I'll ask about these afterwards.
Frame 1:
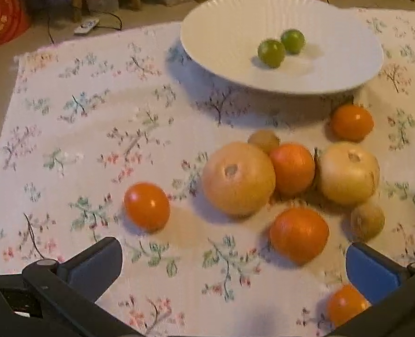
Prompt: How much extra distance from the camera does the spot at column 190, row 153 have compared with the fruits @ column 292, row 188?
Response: 44 mm

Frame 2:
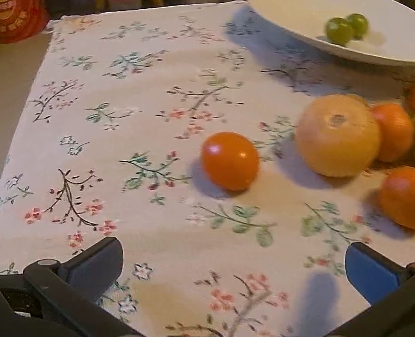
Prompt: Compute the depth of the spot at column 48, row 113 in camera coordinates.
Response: 244 mm

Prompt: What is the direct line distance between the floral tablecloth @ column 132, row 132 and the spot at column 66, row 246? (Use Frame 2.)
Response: 92 mm

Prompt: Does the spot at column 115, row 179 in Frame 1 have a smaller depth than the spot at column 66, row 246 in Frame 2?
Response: Nope

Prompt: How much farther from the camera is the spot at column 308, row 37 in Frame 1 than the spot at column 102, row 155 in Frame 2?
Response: 170 mm

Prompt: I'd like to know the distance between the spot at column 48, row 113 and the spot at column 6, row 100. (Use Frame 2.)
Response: 775 mm

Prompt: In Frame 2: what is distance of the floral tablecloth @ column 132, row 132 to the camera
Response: 230 mm

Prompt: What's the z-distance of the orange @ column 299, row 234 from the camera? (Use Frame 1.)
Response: 210 mm

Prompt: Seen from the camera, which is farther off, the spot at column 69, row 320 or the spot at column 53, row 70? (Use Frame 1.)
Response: The spot at column 53, row 70

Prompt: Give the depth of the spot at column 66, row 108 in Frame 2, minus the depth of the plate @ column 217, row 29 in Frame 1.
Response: -124 mm

